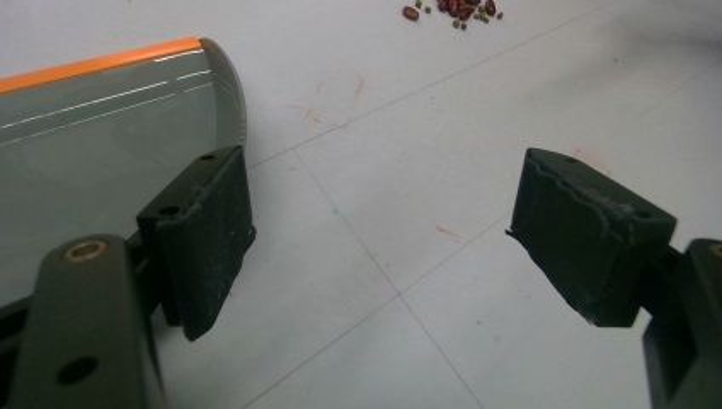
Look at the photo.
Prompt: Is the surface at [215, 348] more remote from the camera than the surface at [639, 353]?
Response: no

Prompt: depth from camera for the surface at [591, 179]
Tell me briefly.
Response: 3.4 inches from the camera.

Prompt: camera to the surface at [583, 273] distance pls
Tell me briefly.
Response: Depth: 3.2 inches.

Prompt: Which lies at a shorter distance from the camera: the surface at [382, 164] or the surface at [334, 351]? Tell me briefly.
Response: The surface at [334, 351] is nearer.

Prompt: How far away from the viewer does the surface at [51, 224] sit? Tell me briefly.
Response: It's 6.2 inches away.

